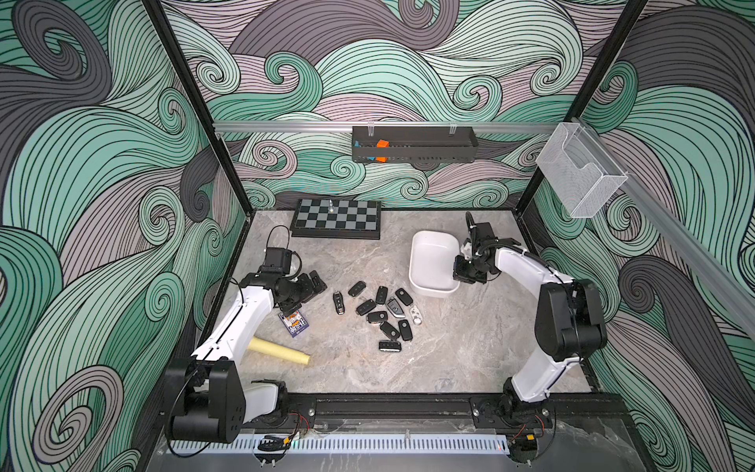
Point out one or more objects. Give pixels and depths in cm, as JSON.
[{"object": "orange block in tray", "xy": [381, 143], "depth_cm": 88.4}, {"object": "black chessboard", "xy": [349, 219], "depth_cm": 115.5}]
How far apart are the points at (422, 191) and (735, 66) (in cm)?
83.4
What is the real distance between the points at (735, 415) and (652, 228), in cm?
37.5
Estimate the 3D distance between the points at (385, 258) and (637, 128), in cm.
80.7
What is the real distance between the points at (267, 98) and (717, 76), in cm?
108.1
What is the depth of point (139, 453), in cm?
69.1
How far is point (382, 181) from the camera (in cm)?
117.4
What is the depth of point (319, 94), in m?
0.905
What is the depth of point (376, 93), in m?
0.901
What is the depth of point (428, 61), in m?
0.833
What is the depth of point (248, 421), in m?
0.528
